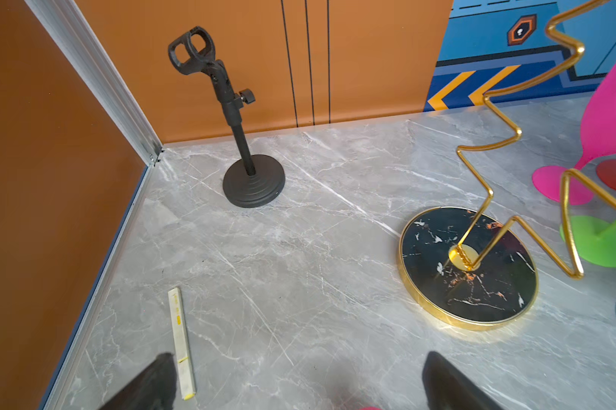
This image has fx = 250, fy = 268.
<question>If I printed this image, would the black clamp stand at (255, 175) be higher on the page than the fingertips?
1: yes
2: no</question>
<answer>1</answer>
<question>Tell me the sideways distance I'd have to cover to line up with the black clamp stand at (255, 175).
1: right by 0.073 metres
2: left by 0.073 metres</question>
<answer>2</answer>
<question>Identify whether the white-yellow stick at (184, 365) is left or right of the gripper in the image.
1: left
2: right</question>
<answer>1</answer>
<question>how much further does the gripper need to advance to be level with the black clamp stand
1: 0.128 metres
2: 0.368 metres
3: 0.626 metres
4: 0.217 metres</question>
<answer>2</answer>
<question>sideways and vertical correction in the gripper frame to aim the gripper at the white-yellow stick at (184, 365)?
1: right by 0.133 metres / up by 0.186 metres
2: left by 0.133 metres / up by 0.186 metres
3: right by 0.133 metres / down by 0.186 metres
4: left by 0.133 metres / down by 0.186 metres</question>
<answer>4</answer>
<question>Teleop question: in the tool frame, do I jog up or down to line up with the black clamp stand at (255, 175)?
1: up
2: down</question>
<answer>2</answer>
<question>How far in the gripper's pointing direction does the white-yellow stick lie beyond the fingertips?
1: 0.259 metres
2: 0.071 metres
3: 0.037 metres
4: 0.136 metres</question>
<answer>4</answer>
